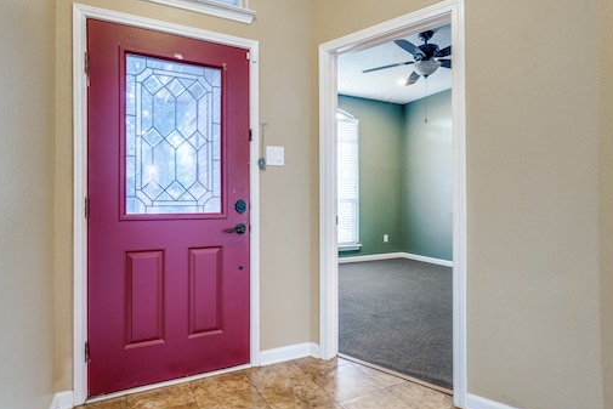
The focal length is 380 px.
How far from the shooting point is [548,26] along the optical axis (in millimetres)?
1753

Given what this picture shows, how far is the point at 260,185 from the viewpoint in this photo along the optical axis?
246cm

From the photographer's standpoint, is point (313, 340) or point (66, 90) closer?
point (66, 90)

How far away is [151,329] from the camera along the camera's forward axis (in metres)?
2.12

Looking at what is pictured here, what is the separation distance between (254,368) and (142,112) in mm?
1719

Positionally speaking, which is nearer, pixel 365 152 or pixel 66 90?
pixel 66 90

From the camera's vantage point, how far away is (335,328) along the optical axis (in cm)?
263

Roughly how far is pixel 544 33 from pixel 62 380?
2883mm

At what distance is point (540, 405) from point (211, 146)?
2.15 m

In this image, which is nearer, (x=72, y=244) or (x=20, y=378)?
(x=20, y=378)

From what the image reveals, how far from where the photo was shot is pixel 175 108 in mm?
2180

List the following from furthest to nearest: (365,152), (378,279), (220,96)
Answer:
(365,152)
(378,279)
(220,96)

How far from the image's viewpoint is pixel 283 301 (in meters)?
2.57

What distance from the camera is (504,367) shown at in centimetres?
190

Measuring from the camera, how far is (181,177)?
86.5 inches

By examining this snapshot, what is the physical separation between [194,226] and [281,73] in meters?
1.17

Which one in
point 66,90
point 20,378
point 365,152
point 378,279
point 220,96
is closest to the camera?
point 20,378

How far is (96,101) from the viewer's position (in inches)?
77.4

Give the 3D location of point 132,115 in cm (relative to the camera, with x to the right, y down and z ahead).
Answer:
(-98, -50, 206)

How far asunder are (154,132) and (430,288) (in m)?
3.83

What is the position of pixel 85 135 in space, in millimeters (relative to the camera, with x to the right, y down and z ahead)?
(-1173, -367, 1934)

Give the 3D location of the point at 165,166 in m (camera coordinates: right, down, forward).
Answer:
(-0.82, -0.22, 2.15)

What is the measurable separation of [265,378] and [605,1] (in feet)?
8.22
